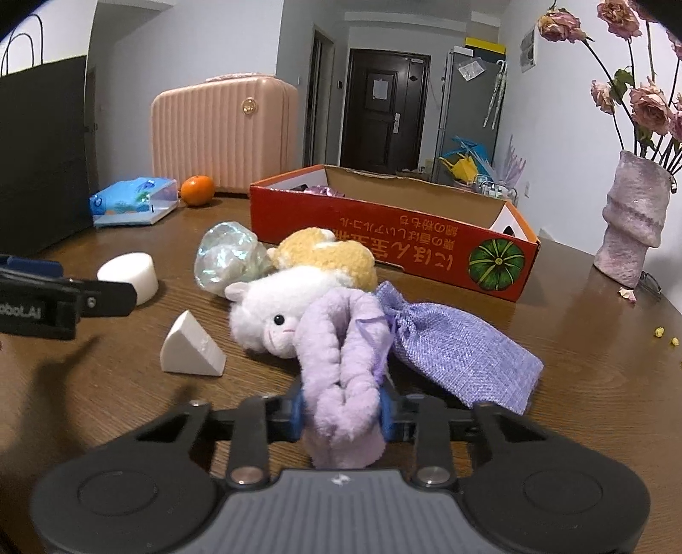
Q: Using depth, how far is the surface at (412, 151) from the surface at (184, 191) in centimeters?
A: 455.0 centimeters
Q: The surface at (97, 364) and the surface at (412, 151): which of them is farther from the lens?
A: The surface at (412, 151)
Q: ok so the surface at (184, 191) and the surface at (197, 75), which one is further away from the camera in this shot
A: The surface at (197, 75)
Q: For the surface at (521, 199) and the surface at (596, 303), whose distance to the camera is larger?
A: The surface at (521, 199)
Q: Could you estimate how far the surface at (379, 502) is from the camera in centimeters?
A: 4.9 centimeters
Q: Estimate, in the real 3D scene, the distance from the surface at (521, 199) to the surface at (379, 502). I need it in centimeters.
A: 209.2 centimeters
